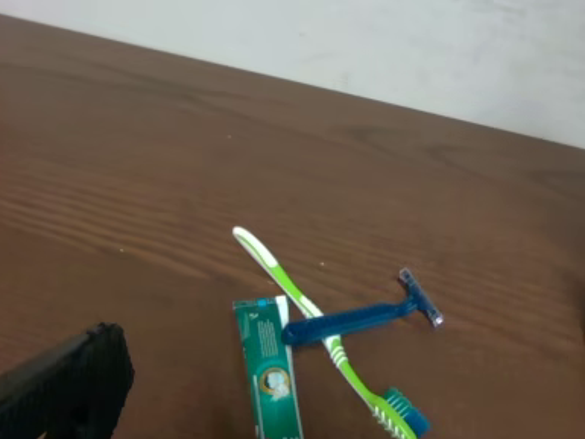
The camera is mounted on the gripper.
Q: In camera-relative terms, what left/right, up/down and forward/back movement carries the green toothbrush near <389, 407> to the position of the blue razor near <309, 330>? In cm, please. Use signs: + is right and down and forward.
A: -4.5, -3.3, 2.6
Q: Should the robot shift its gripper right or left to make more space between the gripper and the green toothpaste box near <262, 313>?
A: right
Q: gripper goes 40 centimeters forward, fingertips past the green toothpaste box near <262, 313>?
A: Yes.
